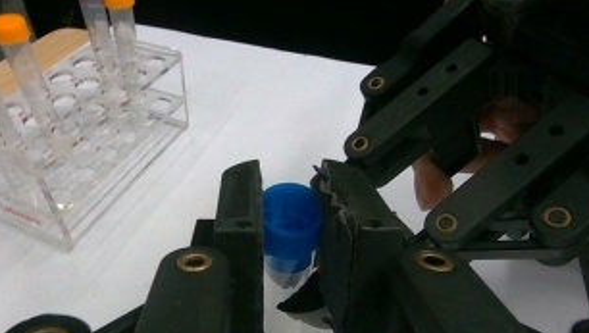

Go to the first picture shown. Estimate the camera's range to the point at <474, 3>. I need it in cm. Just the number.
13.8
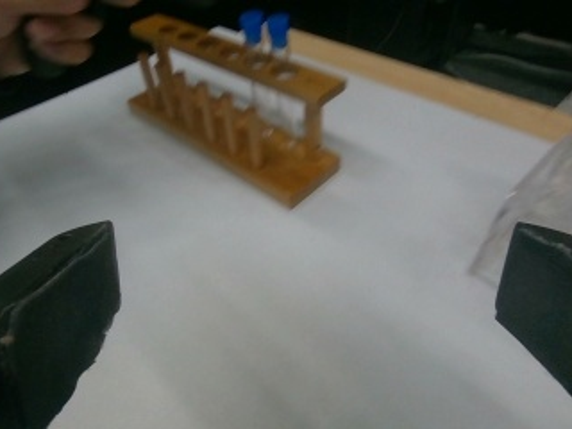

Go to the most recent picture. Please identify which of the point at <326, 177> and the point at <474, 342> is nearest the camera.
point at <474, 342>
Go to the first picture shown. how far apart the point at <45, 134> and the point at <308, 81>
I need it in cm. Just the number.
26.6
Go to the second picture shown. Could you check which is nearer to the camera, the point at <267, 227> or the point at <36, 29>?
point at <36, 29>
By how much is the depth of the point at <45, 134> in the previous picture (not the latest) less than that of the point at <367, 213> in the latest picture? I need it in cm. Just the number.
6.7
